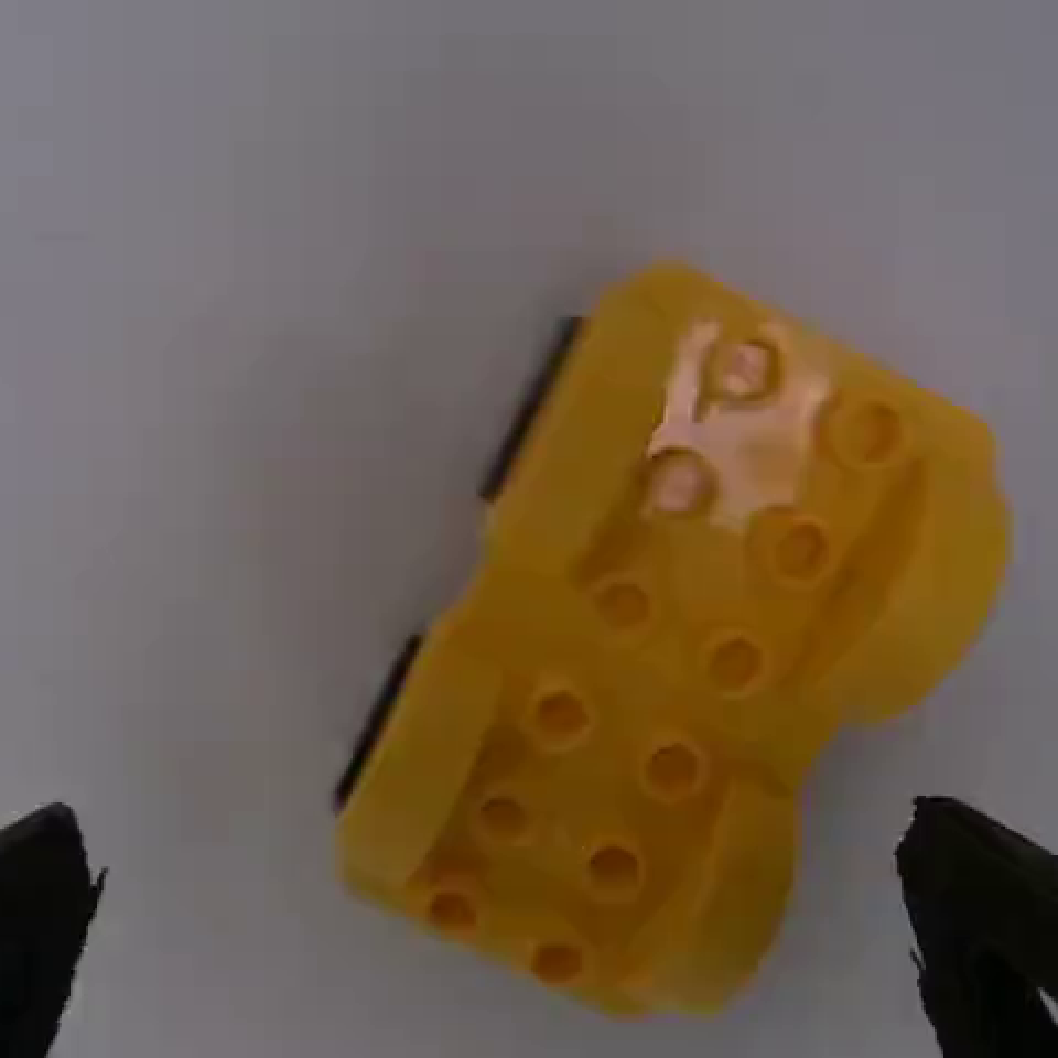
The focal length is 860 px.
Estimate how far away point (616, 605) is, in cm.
10.7
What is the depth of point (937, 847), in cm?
8.8
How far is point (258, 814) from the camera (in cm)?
14.1
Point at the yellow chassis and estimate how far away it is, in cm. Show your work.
Position in the image: (666, 642)
Endpoints: (516, 968), (840, 346)
Apparent size = √((840 - 516)² + (968 - 346)²) = 701 px
Actual size ≈ 8.9 cm
Distance = focal length × actual size / apparent size = 860 × 8.9 / 701 = 10.9 cm
